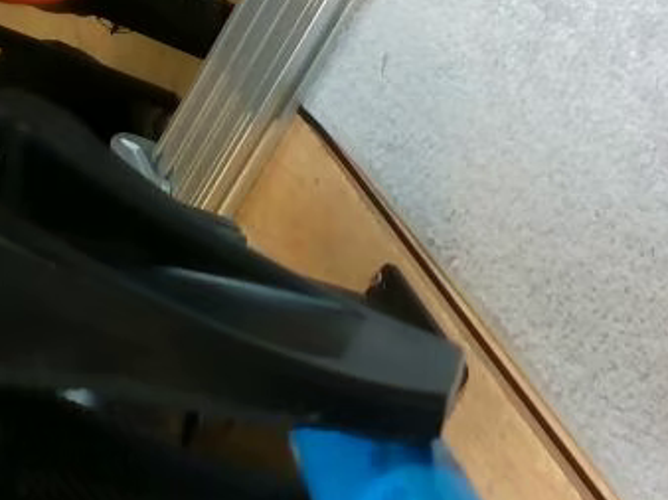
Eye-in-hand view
Quick sanity check: point [287, 14] more than 100 cm out from the camera? (yes/no)
=> No.
how far behind point [585, 246], depth-wise, is point [346, 30]?
=> 16.1 cm.
distance from camera to point [530, 481]?
=> 43.1 cm.
I want to know how far point [165, 491] is from the camera.
=> 16.1 cm.
